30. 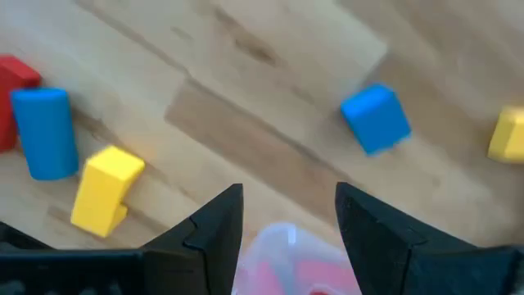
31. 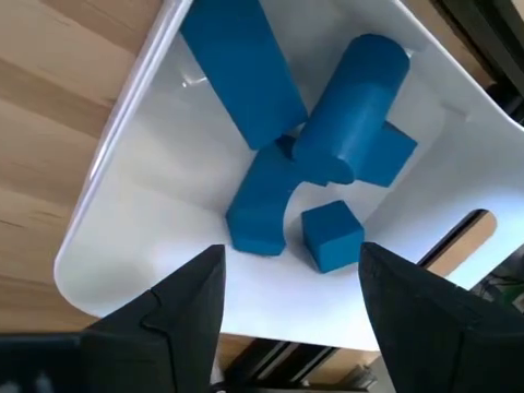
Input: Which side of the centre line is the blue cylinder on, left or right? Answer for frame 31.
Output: Right.
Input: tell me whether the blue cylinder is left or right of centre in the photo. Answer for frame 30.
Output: Left.
